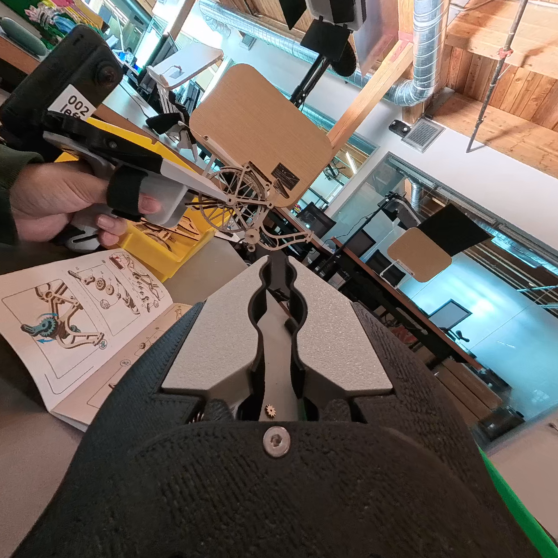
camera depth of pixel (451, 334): 2.0 m.
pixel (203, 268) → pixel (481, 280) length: 3.9 m.
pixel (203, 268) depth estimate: 0.4 m.
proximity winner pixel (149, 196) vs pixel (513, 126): Pixel (149, 196).
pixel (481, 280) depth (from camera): 3.1 m.
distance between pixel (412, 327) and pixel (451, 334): 0.8 m.
